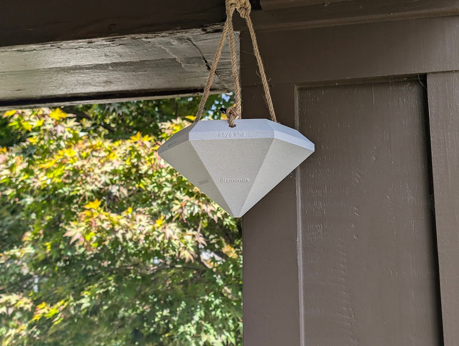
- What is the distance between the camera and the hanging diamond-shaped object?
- about 692 mm
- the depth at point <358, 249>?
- about 773 mm
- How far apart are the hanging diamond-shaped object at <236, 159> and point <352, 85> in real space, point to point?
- about 229 mm
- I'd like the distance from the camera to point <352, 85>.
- about 813 mm
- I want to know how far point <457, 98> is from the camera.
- about 772 mm
